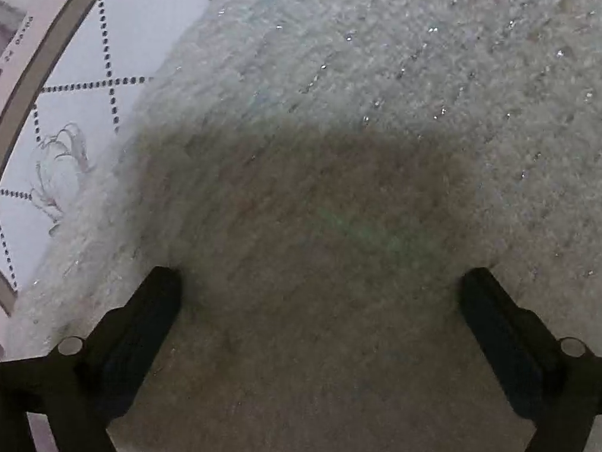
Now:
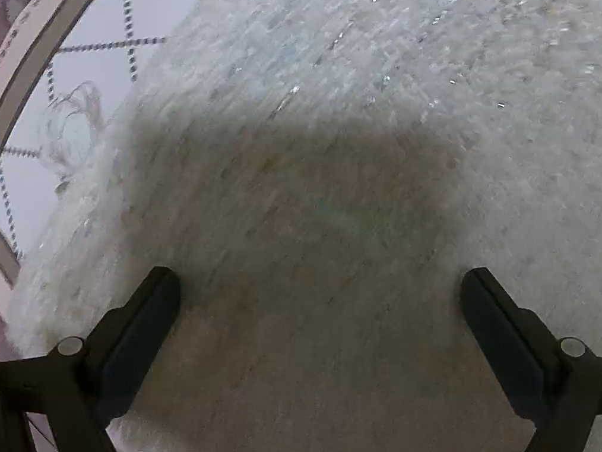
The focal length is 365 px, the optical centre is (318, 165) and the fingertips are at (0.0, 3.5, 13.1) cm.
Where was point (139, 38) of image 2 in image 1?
[118, 78]
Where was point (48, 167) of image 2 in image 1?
[41, 209]
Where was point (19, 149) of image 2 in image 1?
[11, 191]
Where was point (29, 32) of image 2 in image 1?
[14, 70]
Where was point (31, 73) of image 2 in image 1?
[18, 112]
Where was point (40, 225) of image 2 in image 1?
[37, 261]
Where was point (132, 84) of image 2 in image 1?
[115, 124]
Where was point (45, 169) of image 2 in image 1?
[38, 211]
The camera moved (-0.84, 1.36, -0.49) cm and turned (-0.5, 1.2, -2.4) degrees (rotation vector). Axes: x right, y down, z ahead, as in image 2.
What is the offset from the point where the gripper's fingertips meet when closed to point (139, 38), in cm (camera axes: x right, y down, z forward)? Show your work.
In image 1: (118, 78)
Lens distortion: significant, but it mostly cancels in the depth
Without the rotation = (118, 78) rotated by (0.5, -1.2, 2.4) degrees = (111, 65)
Parallax in x = 111 − 139 = -28 px
Pixels from centre = 111 − 318 = -207 px
Depth = (focal length × move right − pixels from centre × move ahead) ÷ parallax = (365 × (-0.84) − (-207) × (-0.49)) ÷ (-28) = (-306.6 − 101.43) ÷ (-28) = -408.03 ÷ (-28) = 14.6 cm
Right of the camera ≈ -8.2 cm
Down from the camera ≈ -5.8 cm
Offset = (right, down, depth) − fingertips = (-8.2, -5.8, 14.6) − (0.0, 3.5, 13.1) = (-8.2, -9.3, 1.5) cm
Would the fingertips close on that exact spot? no
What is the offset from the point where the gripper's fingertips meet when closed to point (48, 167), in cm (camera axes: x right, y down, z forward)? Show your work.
In image 1: (41, 209)
Lens distortion: too large to triangulate
Depth by eye ≈ 14.2 cm
Right of the camera ≈ -13.1 cm
Down from the camera ≈ 0.1 cm
Offset = (right, down, depth) − fingertips = (-13.1, 0.1, 14.2) − (0.0, 3.5, 13.1) = (-13.1, -3.4, 1.1) cm
Would the fingertips close on that exact spot? no
